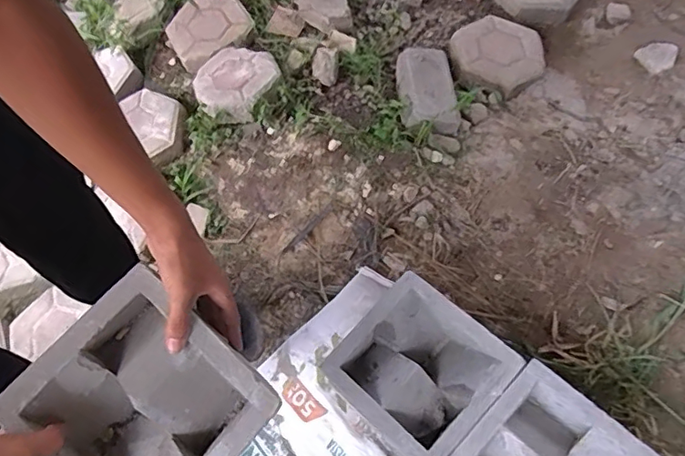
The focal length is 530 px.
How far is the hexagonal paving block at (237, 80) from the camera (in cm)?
120.8
